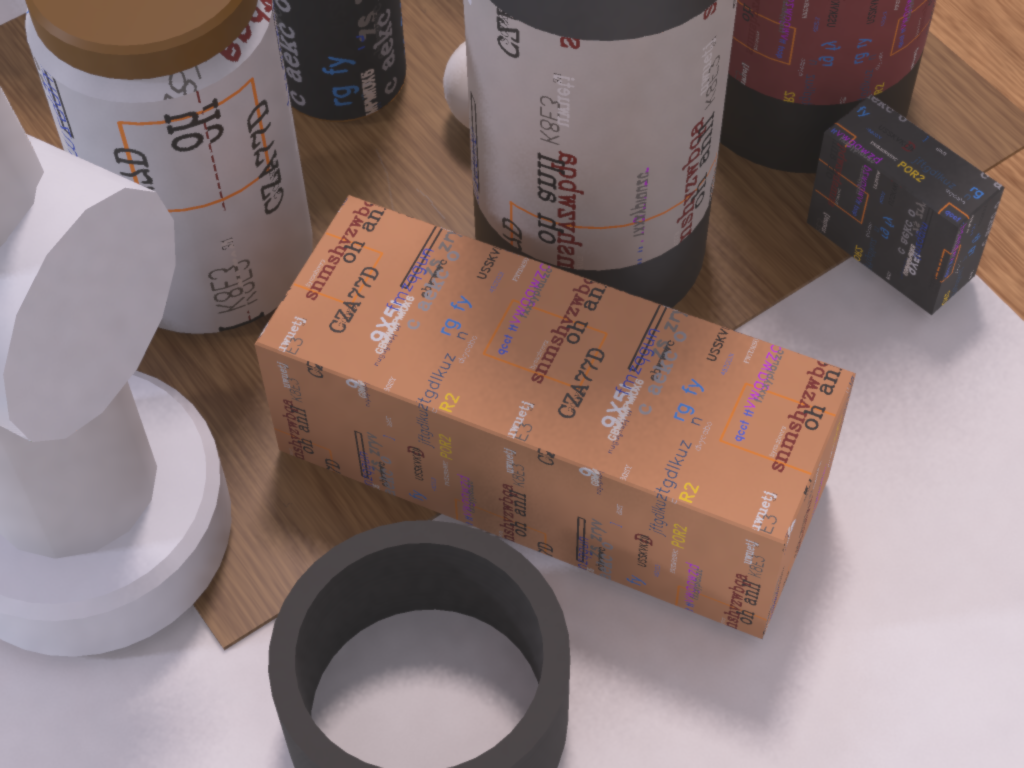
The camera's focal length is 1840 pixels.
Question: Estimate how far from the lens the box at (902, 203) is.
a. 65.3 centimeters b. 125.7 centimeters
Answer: a. 65.3 centimeters

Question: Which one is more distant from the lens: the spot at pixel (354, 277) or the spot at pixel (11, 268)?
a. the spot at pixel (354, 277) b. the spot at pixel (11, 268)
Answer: a. the spot at pixel (354, 277)

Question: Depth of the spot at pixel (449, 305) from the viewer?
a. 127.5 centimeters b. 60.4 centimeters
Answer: b. 60.4 centimeters

